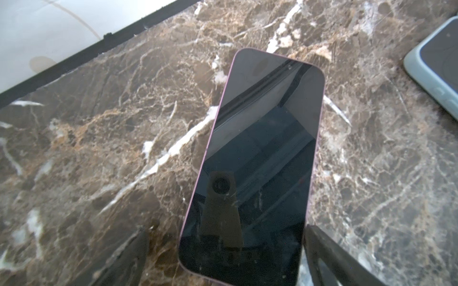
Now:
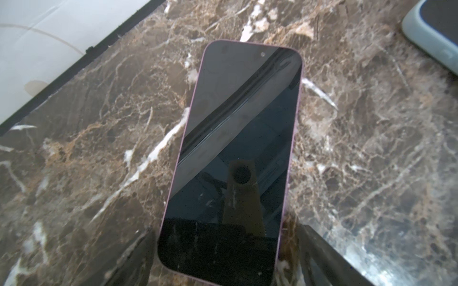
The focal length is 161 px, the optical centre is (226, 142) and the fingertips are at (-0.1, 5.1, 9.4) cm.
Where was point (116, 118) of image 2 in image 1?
[137, 107]
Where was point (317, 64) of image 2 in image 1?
[334, 84]
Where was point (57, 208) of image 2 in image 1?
[59, 196]
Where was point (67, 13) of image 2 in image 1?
out of view
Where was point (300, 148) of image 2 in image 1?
[318, 157]
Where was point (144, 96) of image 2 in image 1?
[169, 90]
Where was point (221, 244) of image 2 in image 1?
[246, 247]
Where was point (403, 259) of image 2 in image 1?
[407, 268]
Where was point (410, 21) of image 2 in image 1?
[411, 60]
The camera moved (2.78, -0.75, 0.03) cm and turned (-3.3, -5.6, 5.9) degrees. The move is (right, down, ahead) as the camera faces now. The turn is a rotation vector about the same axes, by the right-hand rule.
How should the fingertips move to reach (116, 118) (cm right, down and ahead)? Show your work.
Match in image 1: (137, 107)
Lens distortion: small
Without the rotation = (137, 107) rotated by (3.3, 5.6, -5.9) degrees = (152, 107)
Shift in x = 152 - 116 = 36 px
Pixels from centre = 152 - 226 = -74 px
Depth = (focal length * move right - pixels from centre * move ahead) / shift = (161 * 2.78 - (-74) * 0.03) / 36 = (447.58 - (-2.22)) / 36 = 449.8 / 36 = 12.5 cm
Right of the camera = (x - centre x) * depth / focal length = (116 - 226) * 12.5 / 161 = -8.5 cm
Down from the camera = (y - centre y) * depth / focal length = (118 - 142) * 12.5 / 161 = -1.9 cm
Offset = (right, down, depth) - fingertips = (-8.5, -1.9, 12.5) - (-0.1, 5.1, 9.4) = (-8.4, -7.0, 3.1) cm
Is that point where the fingertips would close? no
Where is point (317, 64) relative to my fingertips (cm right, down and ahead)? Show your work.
Match in image 1: (334, 84)
Lens distortion: small
Without the rotation = (334, 84) rotated by (3.3, 5.6, -5.9) degrees = (354, 56)
Shift in x = 354 - 317 = 37 px
Pixels from centre = 354 - 226 = 128 px
Depth = (focal length * move right - pixels from centre * move ahead) / shift = (161 * 2.78 - 128 * 0.03) / 37 = (447.58 - 3.84) / 37 = 443.74 / 37 = 12.0 cm
Right of the camera ~ 6.8 cm
Down from the camera ~ -5.5 cm
Offset = (right, down, depth) - fingertips = (6.8, -5.5, 12.0) - (-0.1, 5.1, 9.4) = (6.9, -10.6, 2.6) cm
Is that point where the fingertips would close? no
